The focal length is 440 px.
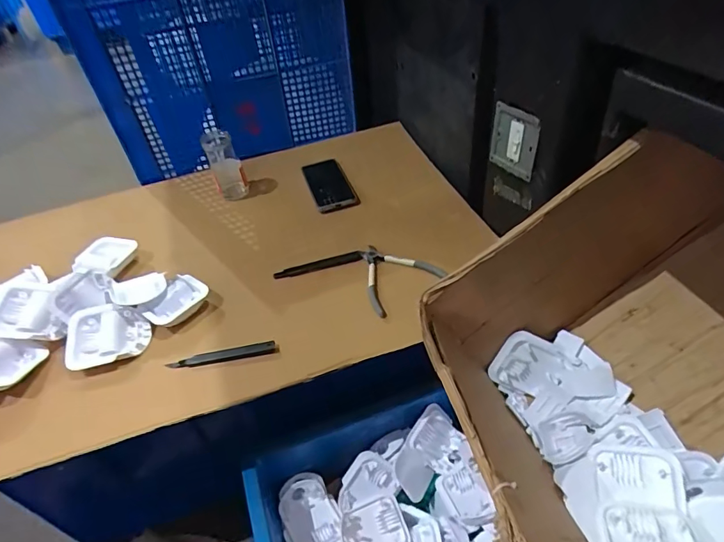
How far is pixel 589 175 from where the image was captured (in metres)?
0.457

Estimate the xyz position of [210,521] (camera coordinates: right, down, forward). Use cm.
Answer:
(-29.7, 49.1, 87.2)

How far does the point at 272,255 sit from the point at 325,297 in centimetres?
13.2

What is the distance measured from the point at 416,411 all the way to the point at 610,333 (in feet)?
1.026

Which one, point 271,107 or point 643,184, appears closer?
point 643,184

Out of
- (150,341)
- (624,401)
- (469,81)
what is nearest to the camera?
(624,401)

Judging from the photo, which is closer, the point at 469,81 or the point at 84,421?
the point at 84,421

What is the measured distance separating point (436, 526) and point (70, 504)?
0.661 metres

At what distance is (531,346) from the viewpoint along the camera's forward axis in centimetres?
61.4

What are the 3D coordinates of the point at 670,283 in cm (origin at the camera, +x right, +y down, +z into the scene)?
(40.7, 1.6, 58.6)

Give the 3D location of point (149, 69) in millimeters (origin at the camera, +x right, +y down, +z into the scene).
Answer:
(-468, -446, 982)

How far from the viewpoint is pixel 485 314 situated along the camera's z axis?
576 mm

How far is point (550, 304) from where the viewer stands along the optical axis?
601mm

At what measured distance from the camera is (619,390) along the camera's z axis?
0.570 m

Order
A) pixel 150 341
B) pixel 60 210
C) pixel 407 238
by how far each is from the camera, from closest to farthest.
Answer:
pixel 150 341 < pixel 407 238 < pixel 60 210

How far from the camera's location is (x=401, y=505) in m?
0.707

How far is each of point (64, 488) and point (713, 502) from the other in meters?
0.977

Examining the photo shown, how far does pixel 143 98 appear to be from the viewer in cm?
111.5

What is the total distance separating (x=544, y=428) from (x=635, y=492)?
0.420ft

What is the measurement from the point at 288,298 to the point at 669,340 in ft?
1.700

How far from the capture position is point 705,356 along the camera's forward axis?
0.546 m

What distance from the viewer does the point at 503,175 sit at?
0.633 meters

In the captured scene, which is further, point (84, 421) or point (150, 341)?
point (150, 341)
